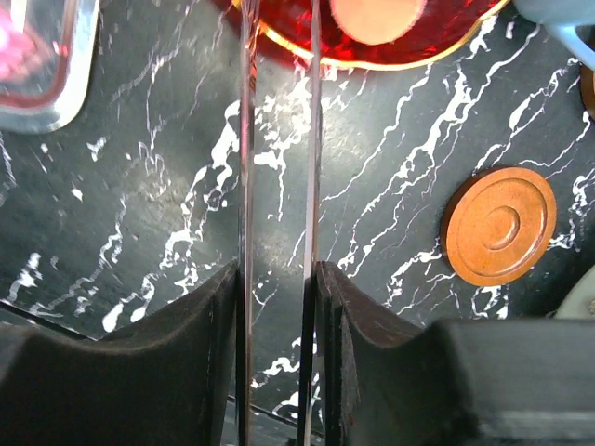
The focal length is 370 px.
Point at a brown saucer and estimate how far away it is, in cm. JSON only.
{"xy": [498, 220], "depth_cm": 32.0}
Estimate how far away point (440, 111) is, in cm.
28.4
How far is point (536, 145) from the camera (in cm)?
31.1
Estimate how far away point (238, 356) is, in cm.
12.8
